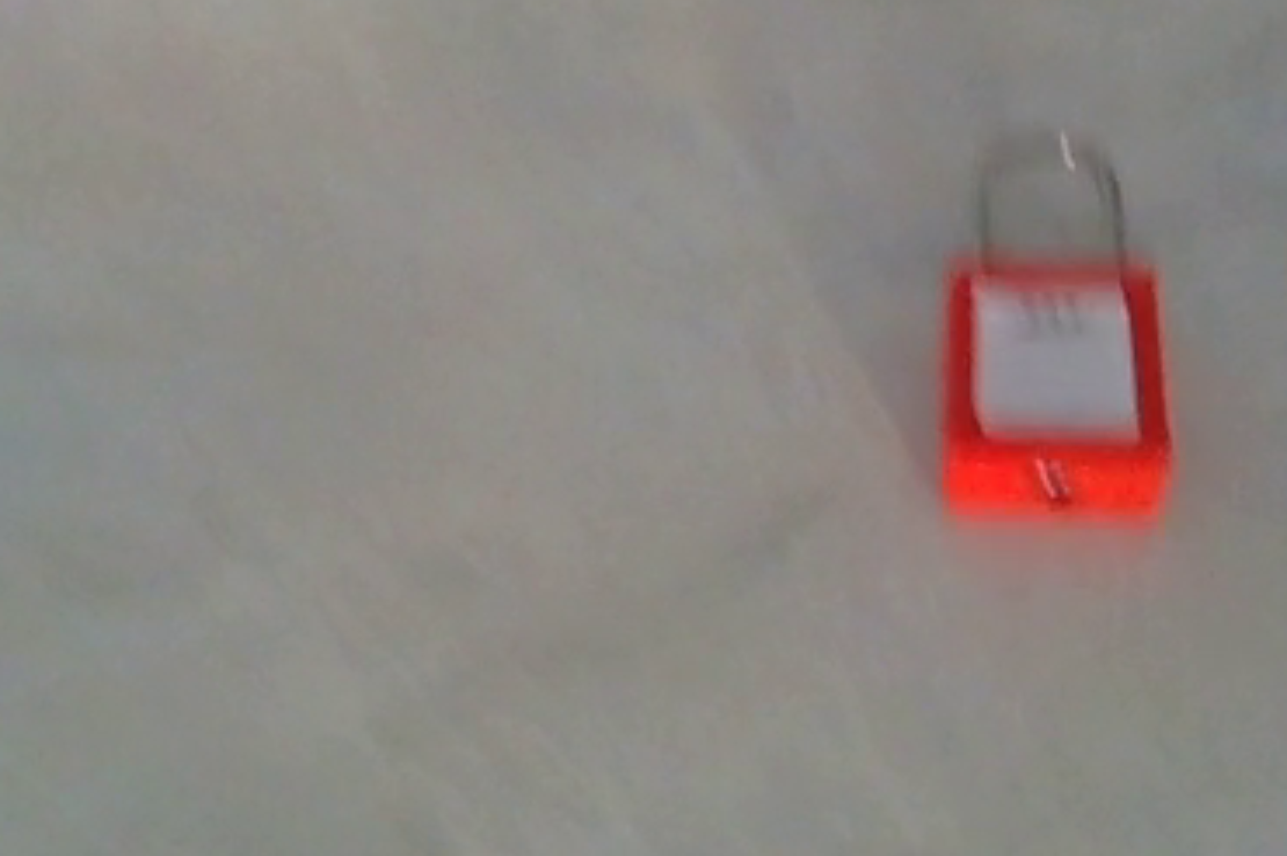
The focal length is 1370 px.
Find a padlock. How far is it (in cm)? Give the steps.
Location: (1055, 377)
Edges: (947, 325), (1160, 325)
Size in pixels = 1160 - 947 = 213 px
True size ≈ 3.8 cm
Depth = focal length × true size / size in pixels = 1370 × 3.8 / 213 = 24.4 cm
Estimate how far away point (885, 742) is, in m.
0.232
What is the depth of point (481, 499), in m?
0.273
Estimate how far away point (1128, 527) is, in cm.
24.8
